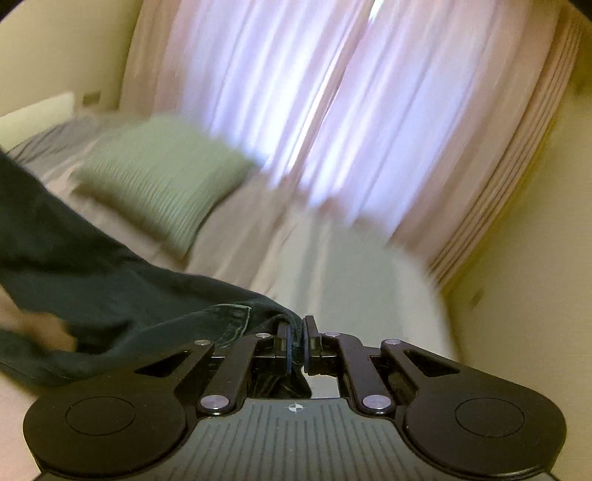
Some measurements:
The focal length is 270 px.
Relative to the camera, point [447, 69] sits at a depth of 80.9 cm.
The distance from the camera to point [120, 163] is 64.1 cm.
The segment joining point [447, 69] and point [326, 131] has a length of 62.8 cm.
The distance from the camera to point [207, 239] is 74.8 cm.
